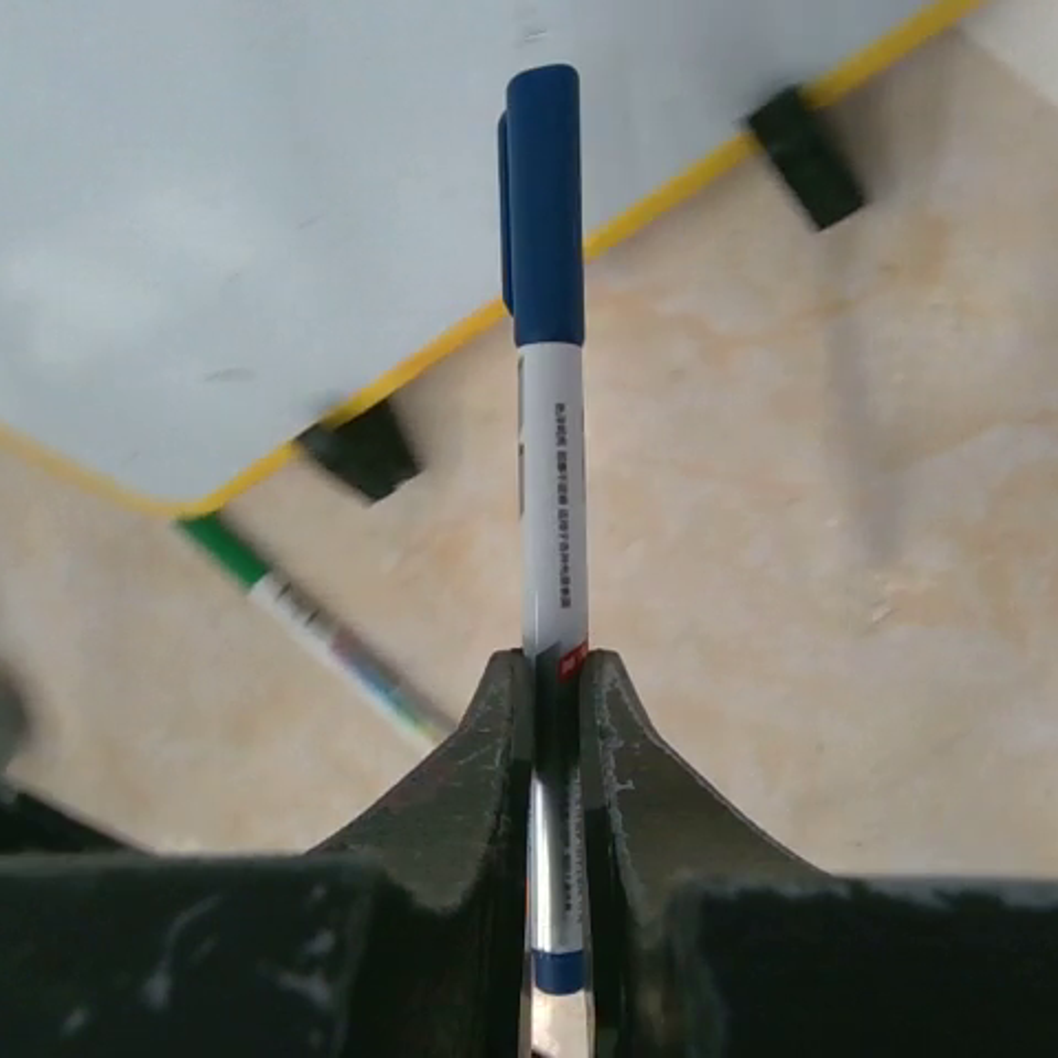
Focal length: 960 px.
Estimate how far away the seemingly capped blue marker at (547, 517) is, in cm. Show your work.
Physical size ~ 13.2 cm
Edge pixels: (537, 69), (559, 992)
Size in pixels = sqrt((559 - 537)**2 + (992 - 69)**2) = 923 px
Depth = focal length * physical size / size in pixels = 960 * 13.2 / 923 = 13.7 cm
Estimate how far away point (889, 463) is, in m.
0.229
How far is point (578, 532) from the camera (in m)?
0.140
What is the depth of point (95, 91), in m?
0.196
